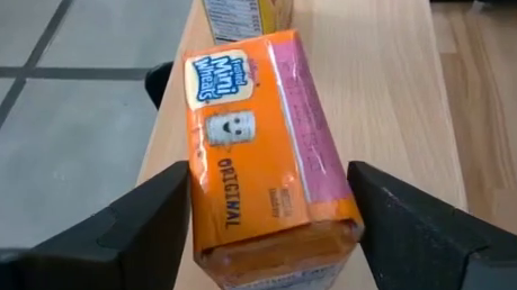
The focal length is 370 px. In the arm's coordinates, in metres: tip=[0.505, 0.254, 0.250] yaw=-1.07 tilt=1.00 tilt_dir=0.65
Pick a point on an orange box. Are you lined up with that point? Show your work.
Orange box: pixel (277, 219)
Spot straight below the gripper: (275, 179)
Error right in the picture ≈ 0.002 m
Error up in the picture ≈ -0.018 m
Picture right, in the arm's axes = (cos(yaw), sin(yaw)) = (cos(-1.07), sin(-1.07)) = (0.480, -0.877)
Picture up, in the arm's axes = (-sin(yaw), cos(yaw)) = (0.877, 0.480)
Move = error right · picture right + error up · picture up = 0.002 · (0.480, -0.877) + (-0.018) · (0.877, 0.480) = (-0.015, -0.010) m
Goal = tip + move = (0.505, 0.254) + (-0.015, -0.010) = (0.490, 0.244) m
Distance to move = √((-0.015)² + (-0.010)²) = 0.018 m
Lined up (within 0.02 m)? 0.018 < 0.02, so yes
